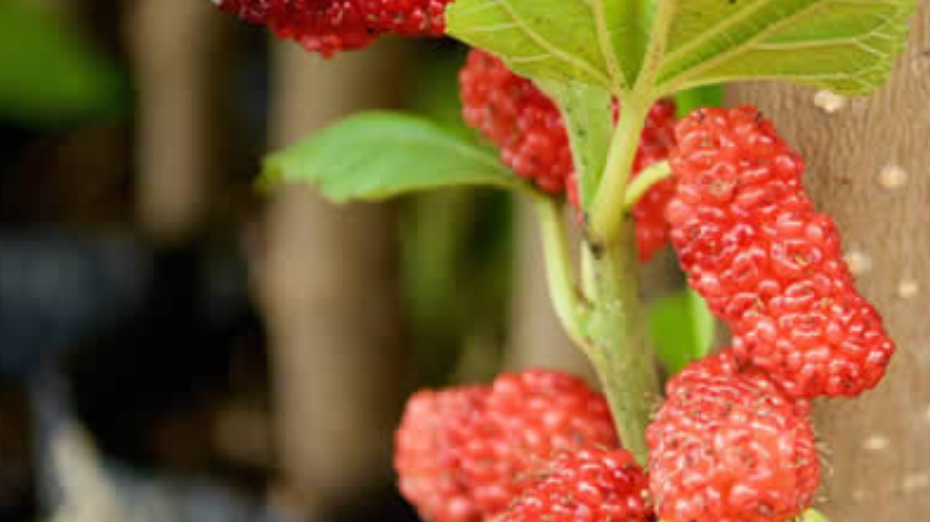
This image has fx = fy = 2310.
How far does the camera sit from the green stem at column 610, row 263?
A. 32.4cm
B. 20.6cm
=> B
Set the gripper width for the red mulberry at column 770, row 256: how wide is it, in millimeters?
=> 12mm.
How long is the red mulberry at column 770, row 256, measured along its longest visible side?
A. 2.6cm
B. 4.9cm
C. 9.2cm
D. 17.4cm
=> A
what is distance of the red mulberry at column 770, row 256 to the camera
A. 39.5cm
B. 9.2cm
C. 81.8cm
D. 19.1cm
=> D
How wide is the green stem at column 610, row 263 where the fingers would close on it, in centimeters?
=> 0.4cm.
